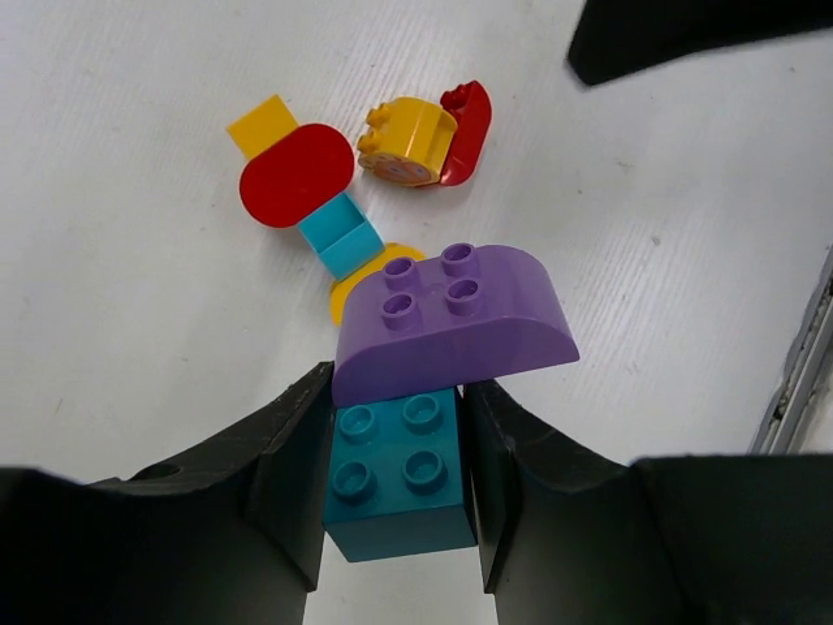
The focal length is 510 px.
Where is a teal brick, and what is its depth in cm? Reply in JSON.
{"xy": [397, 475], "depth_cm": 11.1}
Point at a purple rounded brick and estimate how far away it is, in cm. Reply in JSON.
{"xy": [453, 326], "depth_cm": 11.8}
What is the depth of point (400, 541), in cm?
11.3
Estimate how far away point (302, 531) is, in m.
0.095
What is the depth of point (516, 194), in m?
0.326
